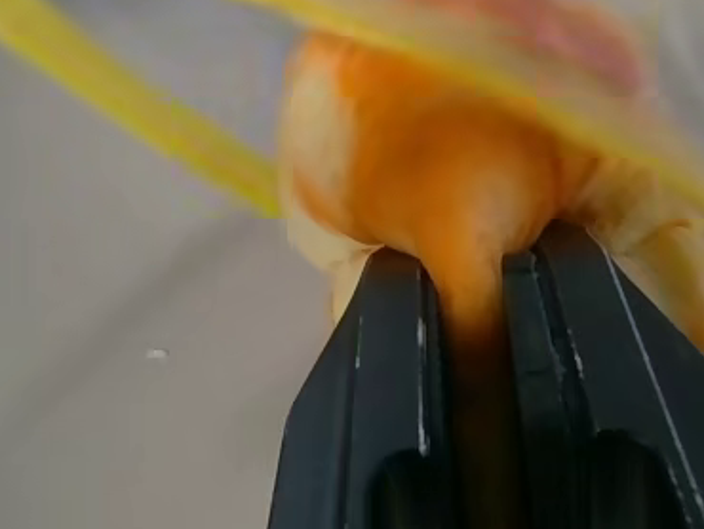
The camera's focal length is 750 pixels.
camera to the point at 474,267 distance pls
7.3 centimetres.
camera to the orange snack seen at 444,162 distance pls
7.8 centimetres.
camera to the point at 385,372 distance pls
6.7 centimetres.
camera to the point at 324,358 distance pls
7.1 centimetres.
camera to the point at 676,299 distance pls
9.6 centimetres.
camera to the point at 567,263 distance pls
7.3 centimetres.
